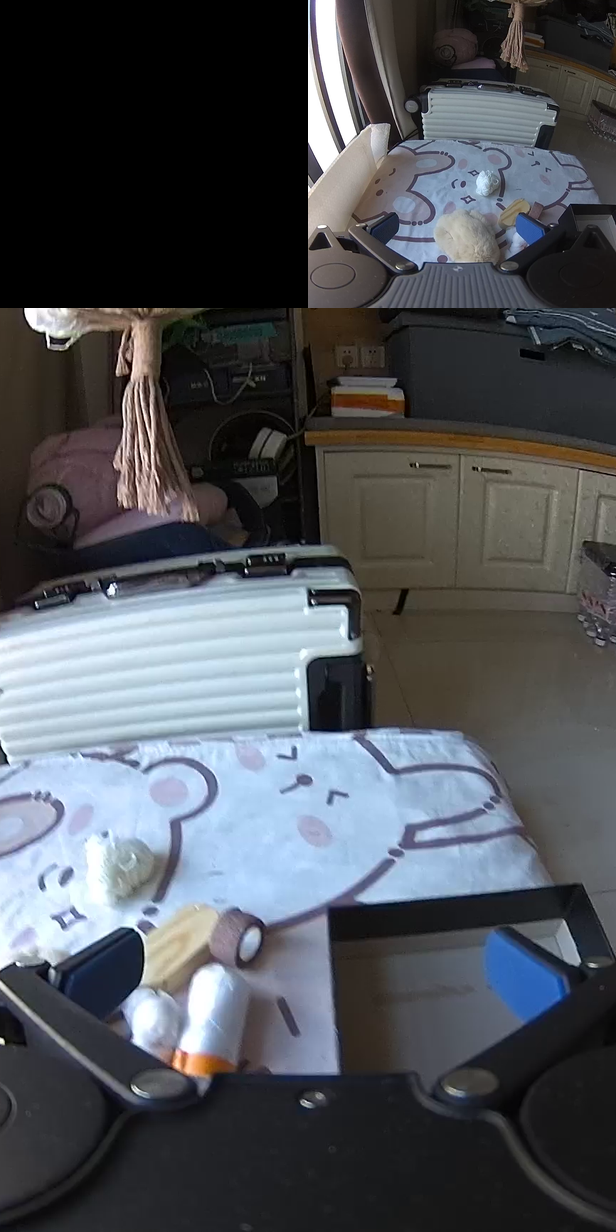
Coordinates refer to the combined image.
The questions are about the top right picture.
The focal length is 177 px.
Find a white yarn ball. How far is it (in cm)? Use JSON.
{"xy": [487, 182], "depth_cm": 43.1}
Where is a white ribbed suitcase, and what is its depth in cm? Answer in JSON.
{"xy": [486, 114], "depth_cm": 55.7}
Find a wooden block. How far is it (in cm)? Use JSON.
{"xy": [513, 210], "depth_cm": 39.4}
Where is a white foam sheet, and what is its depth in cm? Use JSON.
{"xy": [339, 180], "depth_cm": 35.1}
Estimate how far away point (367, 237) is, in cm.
7.8
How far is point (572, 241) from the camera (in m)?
0.077
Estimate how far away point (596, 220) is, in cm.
37.2
